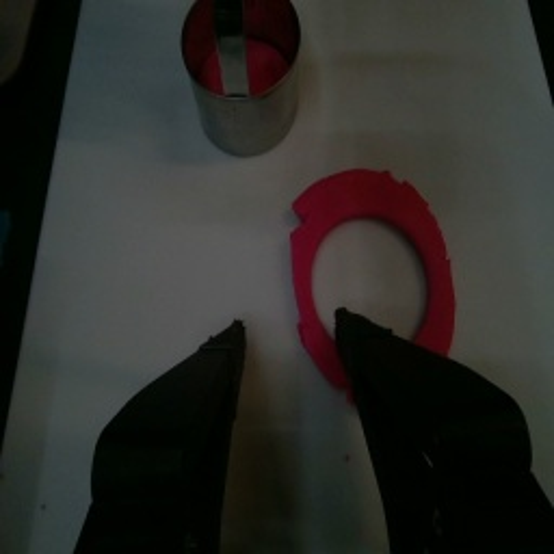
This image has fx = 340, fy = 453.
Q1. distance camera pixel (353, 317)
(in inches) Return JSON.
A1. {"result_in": 5.3}

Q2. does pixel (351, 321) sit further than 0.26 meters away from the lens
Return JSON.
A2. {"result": false}

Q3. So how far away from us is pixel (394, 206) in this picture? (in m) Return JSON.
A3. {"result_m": 0.163}

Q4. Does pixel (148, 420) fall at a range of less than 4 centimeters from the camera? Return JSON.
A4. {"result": false}

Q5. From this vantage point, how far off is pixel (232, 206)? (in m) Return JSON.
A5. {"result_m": 0.168}

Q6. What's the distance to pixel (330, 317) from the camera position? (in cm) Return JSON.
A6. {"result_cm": 15.3}

